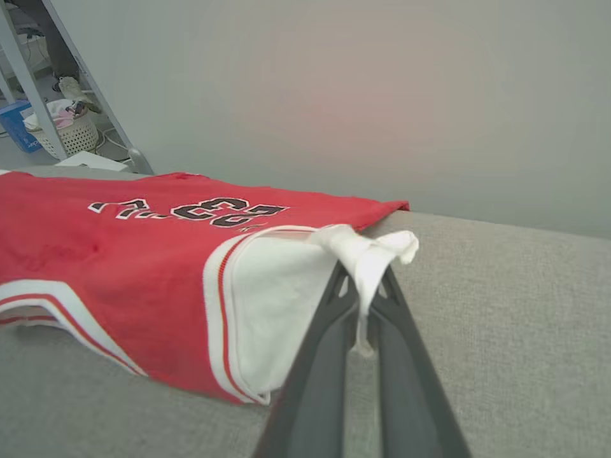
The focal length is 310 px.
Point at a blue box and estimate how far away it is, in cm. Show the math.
Position in the image: (11, 115)
Endpoints: (10, 104), (31, 152)
Apparent span = sqrt((31 - 10)^2 + (152 - 104)^2) = 52 px
Real span ≈ 22.7 cm
Distance from the camera = focal length * real span / apparent span = 310 * 22.7 / 52 = 135.3 cm
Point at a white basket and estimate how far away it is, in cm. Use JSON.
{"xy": [79, 134], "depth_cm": 129.8}
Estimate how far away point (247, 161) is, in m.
0.640
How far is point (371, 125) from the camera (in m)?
0.481
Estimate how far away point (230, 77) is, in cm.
51.8
